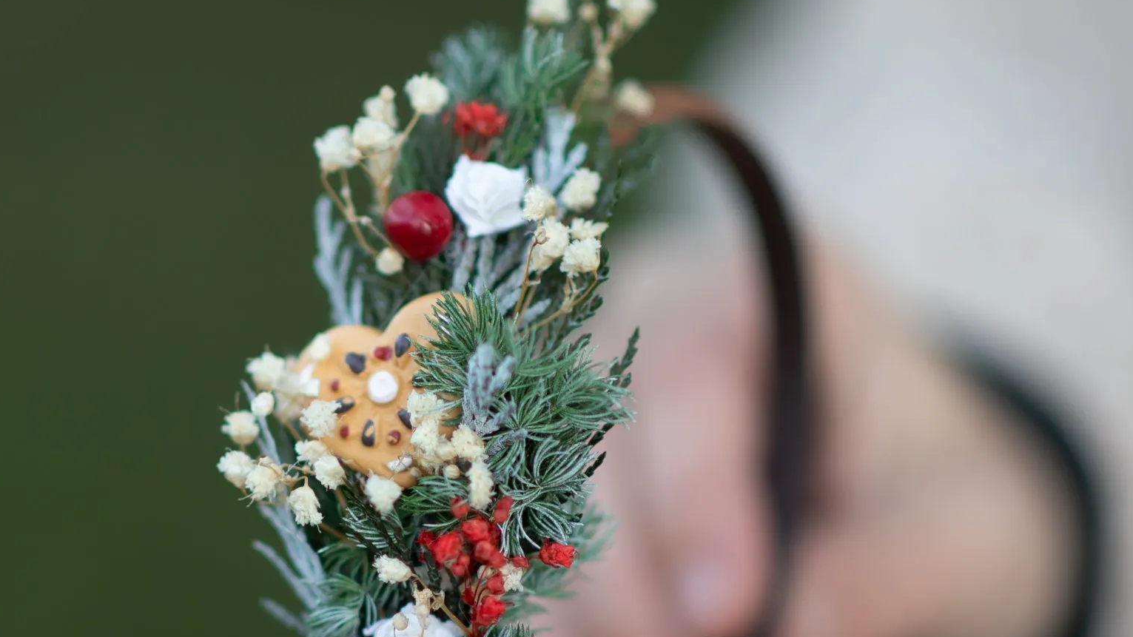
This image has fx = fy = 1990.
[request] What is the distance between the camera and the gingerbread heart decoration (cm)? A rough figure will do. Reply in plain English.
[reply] In camera coordinates, the gingerbread heart decoration has a depth of 28 cm.
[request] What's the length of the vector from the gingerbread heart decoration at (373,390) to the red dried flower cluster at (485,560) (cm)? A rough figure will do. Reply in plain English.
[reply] A string stretched from the gingerbread heart decoration at (373,390) to the red dried flower cluster at (485,560) would measure 3 cm.
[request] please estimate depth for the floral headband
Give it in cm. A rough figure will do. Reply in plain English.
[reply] The floral headband is at a depth of 28 cm.
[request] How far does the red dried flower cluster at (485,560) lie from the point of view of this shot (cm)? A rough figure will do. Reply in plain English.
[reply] Along the camera's viewing axis, the red dried flower cluster at (485,560) is 28 cm out.
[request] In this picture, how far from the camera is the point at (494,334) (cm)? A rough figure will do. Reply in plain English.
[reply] Measured from the camera, the point at (494,334) is 28 cm away.
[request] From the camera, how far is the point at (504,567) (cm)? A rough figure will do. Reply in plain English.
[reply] The point at (504,567) appears at a camera distance of 28 cm.
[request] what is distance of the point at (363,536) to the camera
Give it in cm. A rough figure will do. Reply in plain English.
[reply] Relative to the camera, the point at (363,536) sits at a depth of 29 cm.
